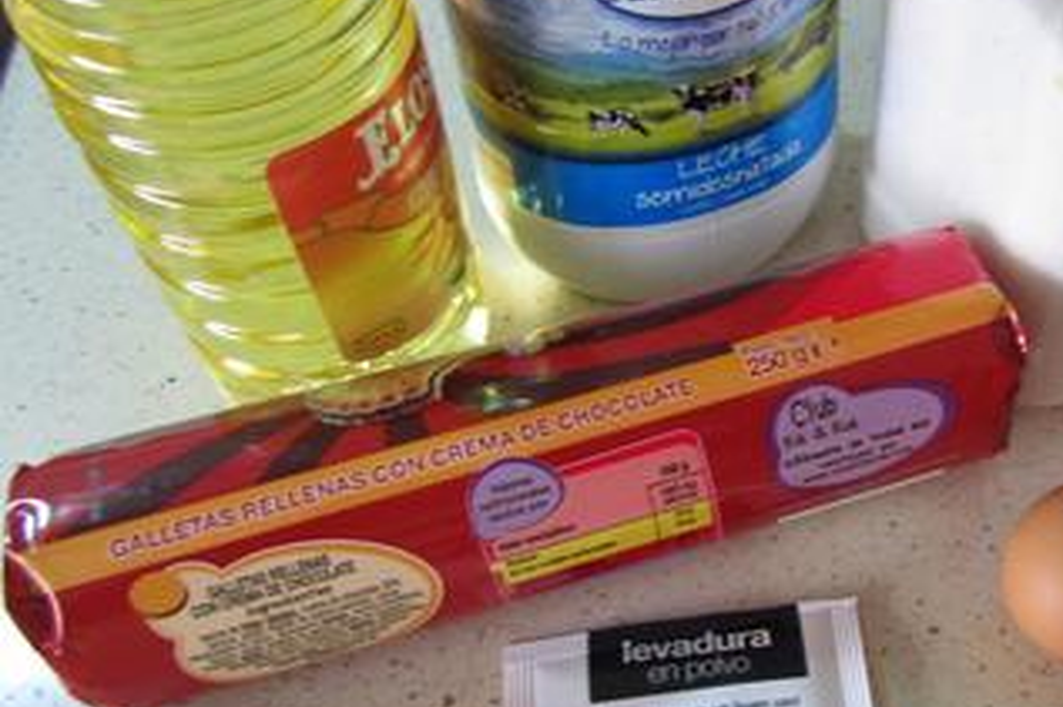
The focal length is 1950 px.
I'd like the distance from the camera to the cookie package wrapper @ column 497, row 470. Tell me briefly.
Close to 0.400 m.
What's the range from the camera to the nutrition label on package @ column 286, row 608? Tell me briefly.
Estimated at 0.398 m.
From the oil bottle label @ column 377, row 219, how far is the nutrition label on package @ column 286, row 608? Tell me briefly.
roughly 0.084 m
